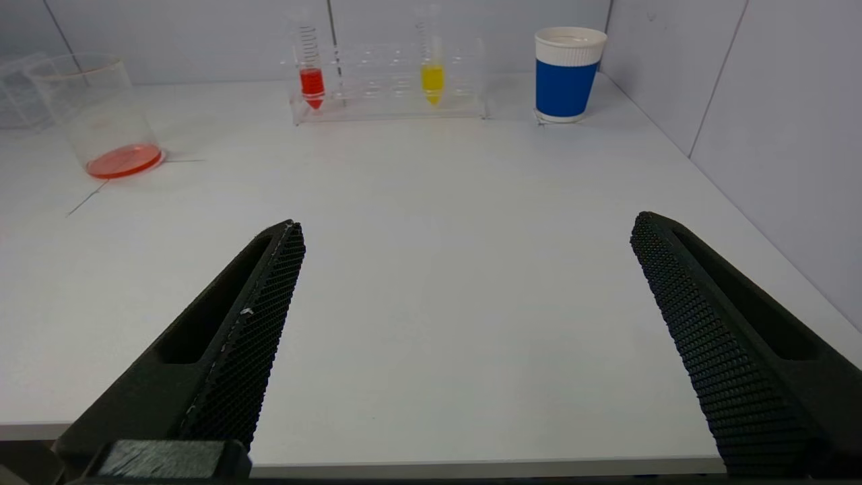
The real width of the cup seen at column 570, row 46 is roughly 6.3 cm.
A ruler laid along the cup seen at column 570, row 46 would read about 11.1 cm.
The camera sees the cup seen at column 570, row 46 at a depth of 45.5 cm.
